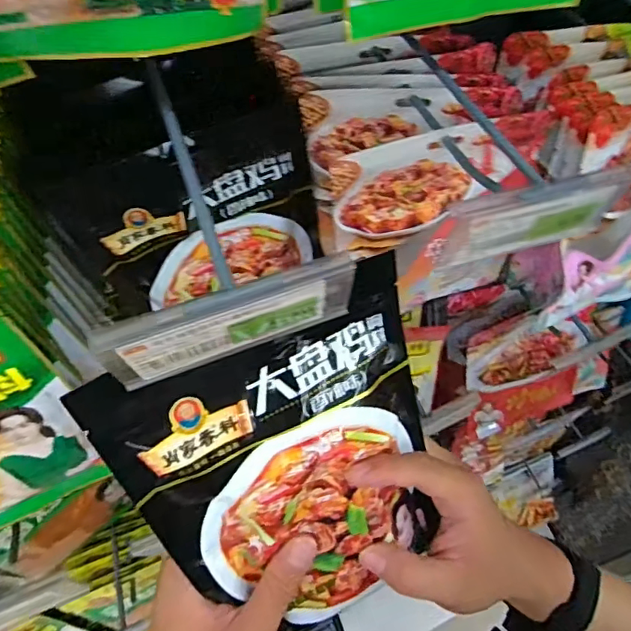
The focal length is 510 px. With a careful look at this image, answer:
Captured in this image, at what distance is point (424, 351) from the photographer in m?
0.543

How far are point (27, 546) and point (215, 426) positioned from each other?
38.0 cm

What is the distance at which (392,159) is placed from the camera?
30.0 centimetres

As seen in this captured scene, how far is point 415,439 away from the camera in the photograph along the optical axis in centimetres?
32.2

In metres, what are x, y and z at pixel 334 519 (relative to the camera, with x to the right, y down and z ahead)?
(0.014, 0.113, 0.307)

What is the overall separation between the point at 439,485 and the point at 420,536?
0.197ft

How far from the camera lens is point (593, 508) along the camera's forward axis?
112.2 centimetres

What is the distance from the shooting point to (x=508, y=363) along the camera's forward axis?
0.579 meters

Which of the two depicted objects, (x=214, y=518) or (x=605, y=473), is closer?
(x=214, y=518)

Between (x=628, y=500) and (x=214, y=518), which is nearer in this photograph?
(x=214, y=518)

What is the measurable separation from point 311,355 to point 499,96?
20.8cm

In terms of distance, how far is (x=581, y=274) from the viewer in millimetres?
386

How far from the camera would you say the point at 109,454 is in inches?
9.71

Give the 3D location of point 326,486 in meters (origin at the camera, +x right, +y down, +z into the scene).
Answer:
(0.009, 0.093, 0.298)

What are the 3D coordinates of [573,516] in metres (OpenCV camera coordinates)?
(0.614, 0.465, 1.206)

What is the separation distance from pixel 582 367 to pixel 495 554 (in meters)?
0.605

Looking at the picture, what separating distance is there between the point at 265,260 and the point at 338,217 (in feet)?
0.315

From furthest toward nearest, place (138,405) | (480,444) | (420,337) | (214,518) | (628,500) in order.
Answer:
(628,500)
(480,444)
(420,337)
(214,518)
(138,405)

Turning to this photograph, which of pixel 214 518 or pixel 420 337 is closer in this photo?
pixel 214 518

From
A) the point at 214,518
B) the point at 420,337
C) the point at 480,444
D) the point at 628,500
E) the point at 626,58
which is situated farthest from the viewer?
the point at 628,500

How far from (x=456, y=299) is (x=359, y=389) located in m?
0.280

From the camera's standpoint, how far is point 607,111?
0.281 m

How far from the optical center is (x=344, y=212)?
1.071ft
